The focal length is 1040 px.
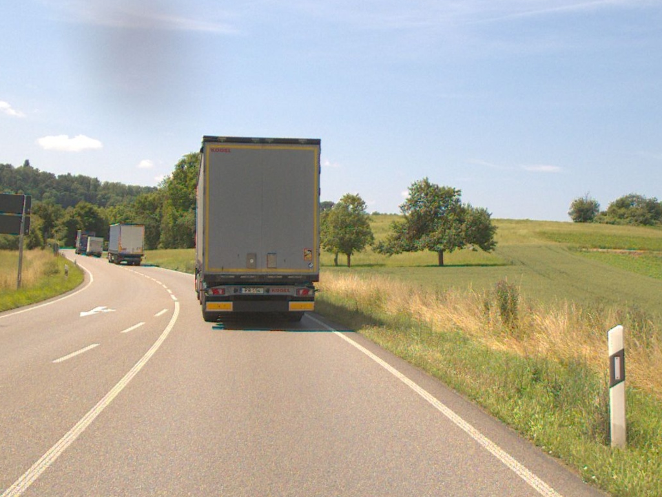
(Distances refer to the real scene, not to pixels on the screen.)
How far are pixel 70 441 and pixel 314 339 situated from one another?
36.0 feet

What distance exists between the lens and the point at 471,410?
10.8 metres

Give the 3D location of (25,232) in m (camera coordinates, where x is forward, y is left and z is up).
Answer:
(41.58, 12.19, 0.62)

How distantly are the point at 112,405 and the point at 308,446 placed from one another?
10.2 feet

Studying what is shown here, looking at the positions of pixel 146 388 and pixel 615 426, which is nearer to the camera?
pixel 615 426

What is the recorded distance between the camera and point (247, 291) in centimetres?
2218

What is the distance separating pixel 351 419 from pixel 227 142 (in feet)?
41.8

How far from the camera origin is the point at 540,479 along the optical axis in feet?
24.0

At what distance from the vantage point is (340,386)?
12575mm

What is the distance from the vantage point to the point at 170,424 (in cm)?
967

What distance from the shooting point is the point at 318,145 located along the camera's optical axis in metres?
22.1

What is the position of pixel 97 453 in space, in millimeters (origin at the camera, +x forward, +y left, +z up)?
(8183, 1837, -1533)

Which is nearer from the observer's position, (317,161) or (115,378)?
(115,378)

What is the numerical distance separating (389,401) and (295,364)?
13.1 feet

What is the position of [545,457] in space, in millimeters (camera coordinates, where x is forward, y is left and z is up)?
(8109, -1667, -1548)

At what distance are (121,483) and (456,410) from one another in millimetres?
4430

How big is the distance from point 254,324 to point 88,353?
25.2 ft

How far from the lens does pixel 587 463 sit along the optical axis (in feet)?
25.5

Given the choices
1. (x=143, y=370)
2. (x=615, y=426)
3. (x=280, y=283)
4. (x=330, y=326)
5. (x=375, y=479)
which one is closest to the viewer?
(x=375, y=479)

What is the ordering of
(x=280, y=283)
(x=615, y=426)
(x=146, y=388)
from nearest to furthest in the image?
1. (x=615, y=426)
2. (x=146, y=388)
3. (x=280, y=283)

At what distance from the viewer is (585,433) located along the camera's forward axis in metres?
8.58

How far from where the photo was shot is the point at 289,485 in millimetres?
7092

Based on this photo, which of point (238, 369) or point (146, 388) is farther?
point (238, 369)
